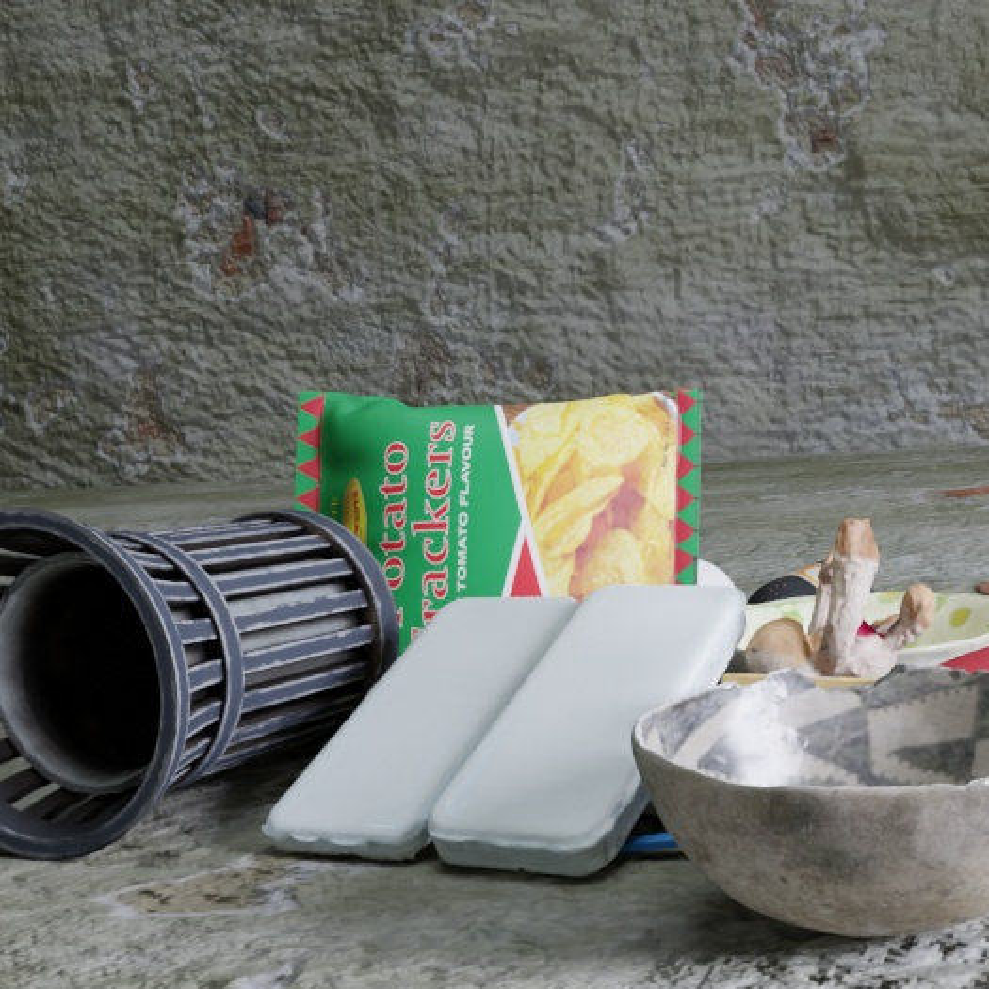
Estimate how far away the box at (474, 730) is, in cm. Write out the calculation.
Opposite edges: (268, 839), (740, 593)
Actual span ≈ 25.5 cm
Span in the image = √((740 − 268)² + (839 − 593)²) = 532 px
Focal length ≈ 1730 px
Depth = focal length × actual span ÷ span in the image = 1730 × 25.5 ÷ 532 = 82.9 cm
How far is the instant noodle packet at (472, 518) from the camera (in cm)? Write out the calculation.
Opposite edges: (295, 505), (700, 503)
Actual span ≈ 24.8 cm
Span in the image = √((700 − 295)² + (505 − 503)²) = 405 px
Depth = focal length × actual span ÷ span in the image = 1730 × 24.8 ÷ 405 = 105.9 cm
